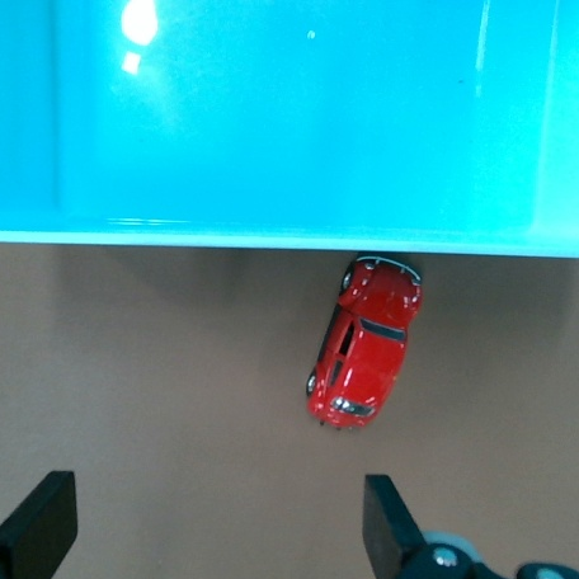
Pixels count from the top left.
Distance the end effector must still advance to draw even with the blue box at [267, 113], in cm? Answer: Roughly 11.6 cm
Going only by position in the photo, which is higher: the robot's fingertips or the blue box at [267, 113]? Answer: The blue box at [267, 113]
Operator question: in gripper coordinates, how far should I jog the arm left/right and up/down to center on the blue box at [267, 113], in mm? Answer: Right: 17 mm; up: 150 mm
